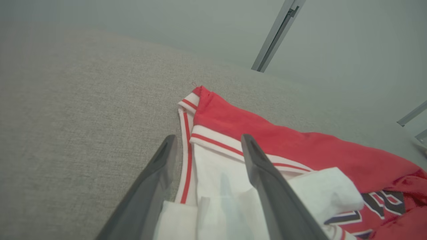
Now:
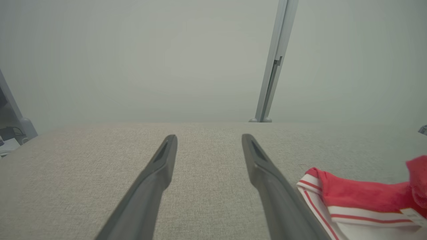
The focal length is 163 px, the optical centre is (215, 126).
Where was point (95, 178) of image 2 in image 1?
[55, 71]
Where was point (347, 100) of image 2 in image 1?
[342, 78]
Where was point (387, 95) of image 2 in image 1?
[378, 84]
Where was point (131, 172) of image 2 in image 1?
[103, 76]
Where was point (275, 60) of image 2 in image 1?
[290, 10]
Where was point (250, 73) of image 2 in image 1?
[259, 17]
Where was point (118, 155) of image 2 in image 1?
[89, 56]
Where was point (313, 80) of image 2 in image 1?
[319, 46]
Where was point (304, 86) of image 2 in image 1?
[308, 50]
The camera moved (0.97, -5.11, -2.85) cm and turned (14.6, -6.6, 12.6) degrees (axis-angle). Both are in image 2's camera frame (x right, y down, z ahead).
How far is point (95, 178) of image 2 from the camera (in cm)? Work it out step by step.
Match in image 1: (55, 71)
Lens distortion: too large to triangulate
Depth ~ 22.7 cm
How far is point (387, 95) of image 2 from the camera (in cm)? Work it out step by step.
Match in image 1: (378, 84)
Lens distortion: too large to triangulate
Depth ~ 77.0 cm
